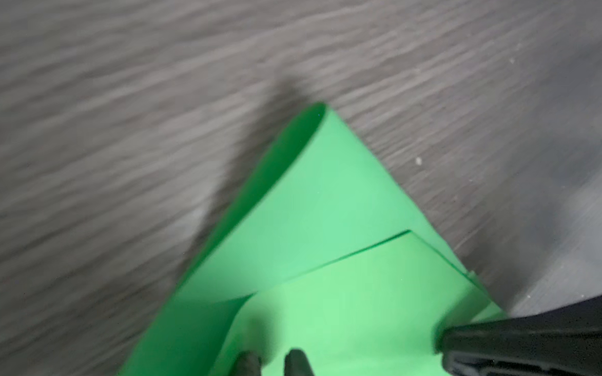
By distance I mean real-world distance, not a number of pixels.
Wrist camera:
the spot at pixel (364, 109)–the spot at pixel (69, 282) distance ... 0.082 meters
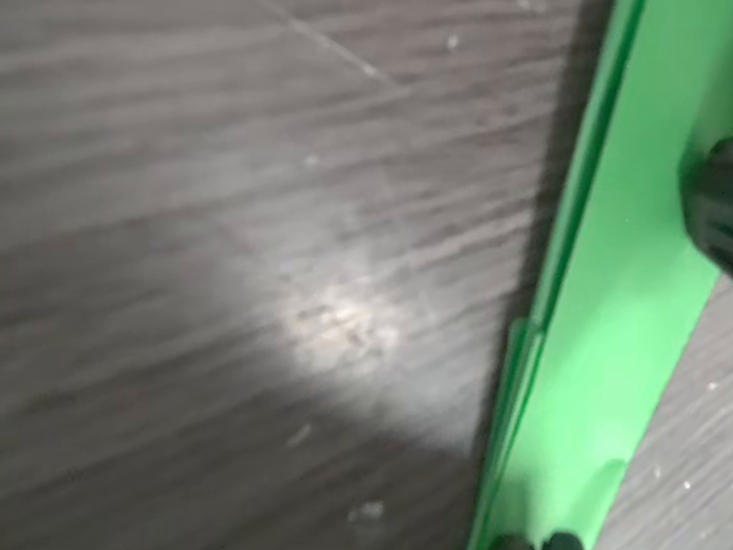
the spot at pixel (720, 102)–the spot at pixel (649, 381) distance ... 0.041 meters
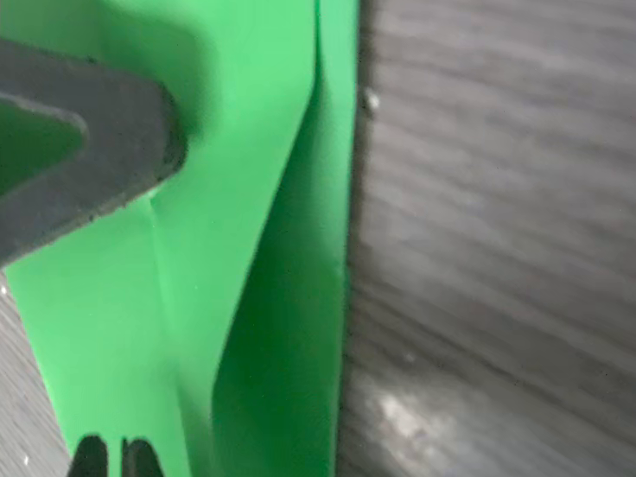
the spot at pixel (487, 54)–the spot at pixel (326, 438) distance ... 0.060 meters
